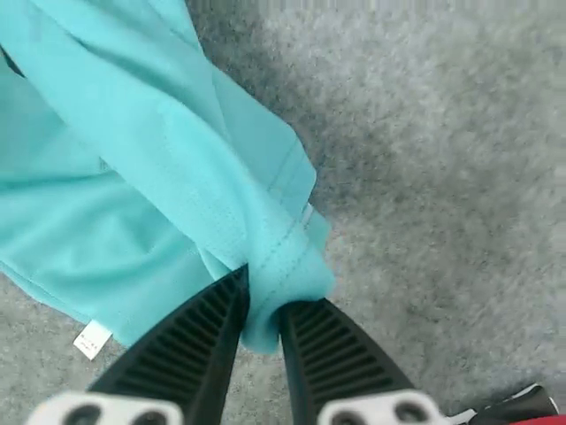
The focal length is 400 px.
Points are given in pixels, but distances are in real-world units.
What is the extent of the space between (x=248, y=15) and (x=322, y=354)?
184mm

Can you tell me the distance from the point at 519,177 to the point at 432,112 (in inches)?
2.85

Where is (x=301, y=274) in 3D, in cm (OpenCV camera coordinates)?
(0.6, 1.9, 11.7)

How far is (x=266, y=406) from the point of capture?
26.3 cm

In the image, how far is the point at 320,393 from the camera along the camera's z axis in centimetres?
8.2

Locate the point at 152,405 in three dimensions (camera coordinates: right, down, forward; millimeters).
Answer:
(-23, 35, 72)

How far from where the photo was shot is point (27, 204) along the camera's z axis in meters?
0.189

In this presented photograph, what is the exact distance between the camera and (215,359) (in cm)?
9.3

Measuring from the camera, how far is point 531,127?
0.248 metres

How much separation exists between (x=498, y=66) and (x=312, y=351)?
8.68 inches

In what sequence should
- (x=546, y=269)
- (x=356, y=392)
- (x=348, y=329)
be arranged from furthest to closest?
1. (x=546, y=269)
2. (x=348, y=329)
3. (x=356, y=392)

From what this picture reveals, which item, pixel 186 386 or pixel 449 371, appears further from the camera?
pixel 449 371

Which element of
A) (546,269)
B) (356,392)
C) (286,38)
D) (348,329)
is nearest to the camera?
(356,392)

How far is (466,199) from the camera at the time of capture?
0.826ft

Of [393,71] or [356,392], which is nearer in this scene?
[356,392]

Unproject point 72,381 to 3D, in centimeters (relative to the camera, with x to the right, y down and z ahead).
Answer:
(-12.5, 10.4, 24.4)

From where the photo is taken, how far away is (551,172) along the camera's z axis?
25.6 cm

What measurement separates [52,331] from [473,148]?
27.4 centimetres

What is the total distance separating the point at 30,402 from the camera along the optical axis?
0.800ft

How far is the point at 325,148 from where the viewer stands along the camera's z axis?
0.234 m

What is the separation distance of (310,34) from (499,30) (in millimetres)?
111

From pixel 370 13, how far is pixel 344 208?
0.110 m

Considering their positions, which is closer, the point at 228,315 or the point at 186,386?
the point at 186,386
